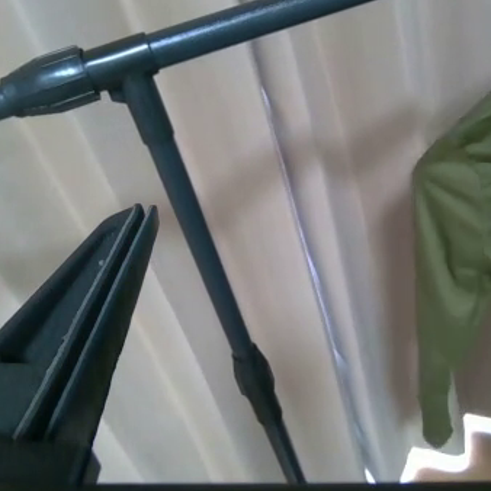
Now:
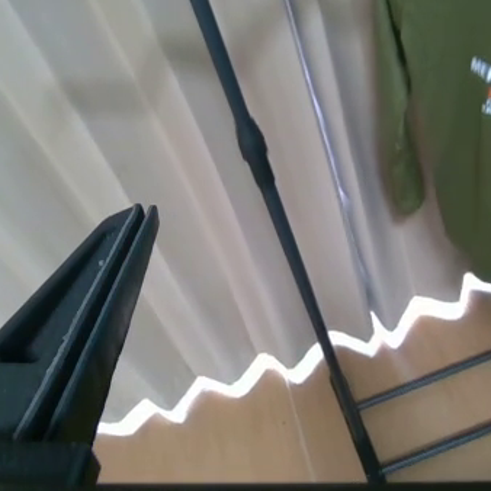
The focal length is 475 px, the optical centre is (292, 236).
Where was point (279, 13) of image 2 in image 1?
[273, 174]
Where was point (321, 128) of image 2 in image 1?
[319, 292]
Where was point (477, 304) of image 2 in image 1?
[480, 451]
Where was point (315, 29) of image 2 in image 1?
[316, 189]
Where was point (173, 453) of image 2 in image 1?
out of view
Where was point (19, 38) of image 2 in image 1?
out of view
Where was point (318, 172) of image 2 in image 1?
[313, 337]
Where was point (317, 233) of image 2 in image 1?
[309, 401]
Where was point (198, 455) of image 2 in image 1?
out of view
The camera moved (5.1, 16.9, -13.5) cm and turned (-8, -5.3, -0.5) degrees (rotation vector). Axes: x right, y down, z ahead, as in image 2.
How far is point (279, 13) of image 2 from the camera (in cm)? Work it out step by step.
Same point in image 1: (273, 174)
Lens distortion: small
Corrected for the turn = (273, 174) rotated by (8, 5.3, 0.5) degrees = (318, 105)
Disparity in y = 105 - 13 = 92 px
Pixels from centre = 105 - 236 = -131 px
Depth = (focal length * move down - pixels from centre * move ahead) / disparity = (475 * 16.9 - (-131) * (-13.5)) / 92 = (8027.5 - 1768.5) / 92 = 6259 / 92 = 68.0 cm
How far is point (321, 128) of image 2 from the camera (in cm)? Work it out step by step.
Same point in image 1: (319, 292)
Lens distortion: small
Corrected for the turn = (319, 292) rotated by (8, 5.3, 0.5) degrees = (363, 226)
Disparity in y = 226 - 128 = 98 px
Pixels from centre = 226 - 236 = -10 px
Depth = (focal length * move down - pixels from centre * move ahead) / disparity = (475 * 16.9 - (-10) * (-13.5)) / 98 = (8027.5 - 135) / 98 = 7892.5 / 98 = 80.5 cm
